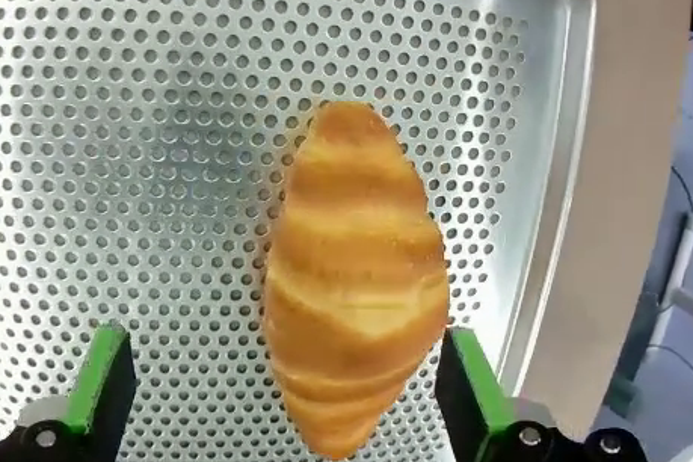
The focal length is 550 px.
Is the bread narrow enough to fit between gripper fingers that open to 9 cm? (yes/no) yes
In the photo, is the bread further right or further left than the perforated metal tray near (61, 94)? right
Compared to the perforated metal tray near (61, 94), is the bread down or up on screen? down
